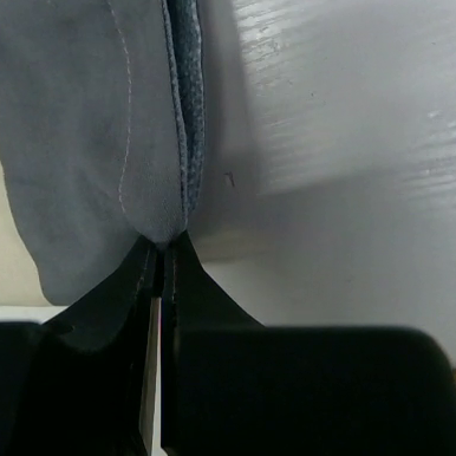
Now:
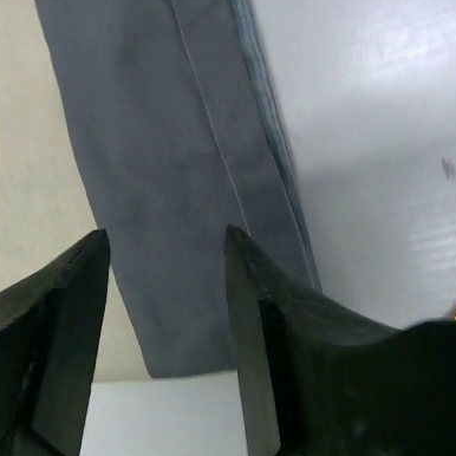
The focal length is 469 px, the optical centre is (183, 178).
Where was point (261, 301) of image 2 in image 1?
on the gripper
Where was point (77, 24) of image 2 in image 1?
out of view
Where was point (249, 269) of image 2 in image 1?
on the gripper
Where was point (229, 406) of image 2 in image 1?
hidden
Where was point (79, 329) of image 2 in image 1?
on the gripper
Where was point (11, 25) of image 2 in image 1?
out of view
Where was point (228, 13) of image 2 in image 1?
out of view
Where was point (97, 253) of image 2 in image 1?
on the gripper
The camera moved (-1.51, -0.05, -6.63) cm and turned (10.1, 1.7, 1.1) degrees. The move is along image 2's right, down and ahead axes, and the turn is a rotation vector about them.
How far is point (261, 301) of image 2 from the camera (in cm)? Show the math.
Same point in image 1: it moves with the camera, so can't triangulate
Depth ≈ 8.8 cm
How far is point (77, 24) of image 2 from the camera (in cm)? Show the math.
Same point in image 1: out of view, so can't triangulate
Depth ≈ 22.2 cm
